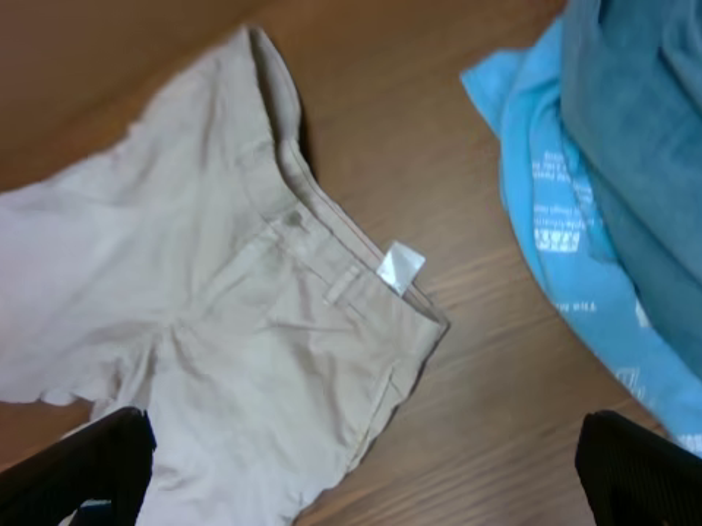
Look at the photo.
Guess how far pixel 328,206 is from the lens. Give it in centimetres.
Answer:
50.6cm
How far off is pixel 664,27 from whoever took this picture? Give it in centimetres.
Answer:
34.4cm
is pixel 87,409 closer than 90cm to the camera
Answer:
yes
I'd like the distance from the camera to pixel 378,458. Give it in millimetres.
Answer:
463mm
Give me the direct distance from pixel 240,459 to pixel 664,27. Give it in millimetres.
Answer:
543mm
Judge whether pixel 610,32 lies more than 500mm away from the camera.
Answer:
no
